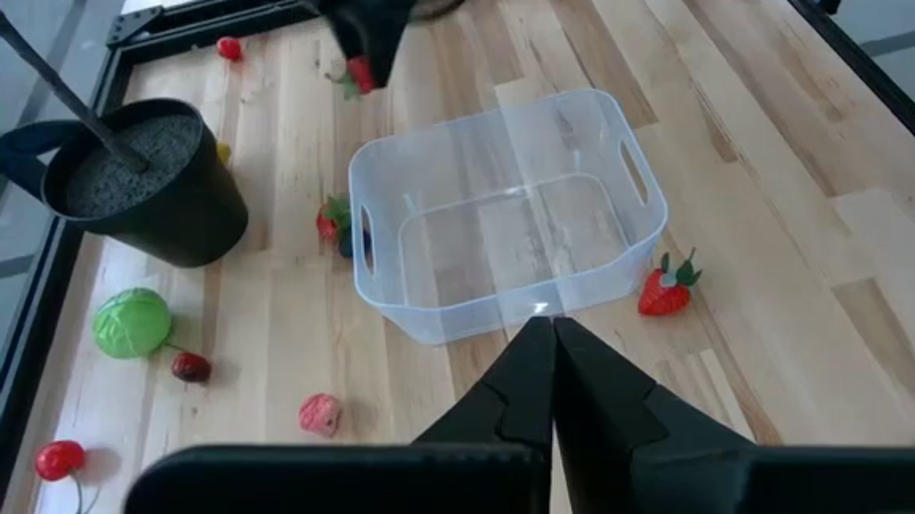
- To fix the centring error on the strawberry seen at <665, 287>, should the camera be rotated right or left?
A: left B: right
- B
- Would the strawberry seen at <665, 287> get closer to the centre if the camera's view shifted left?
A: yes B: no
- B
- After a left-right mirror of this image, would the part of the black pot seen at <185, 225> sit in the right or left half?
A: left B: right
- B
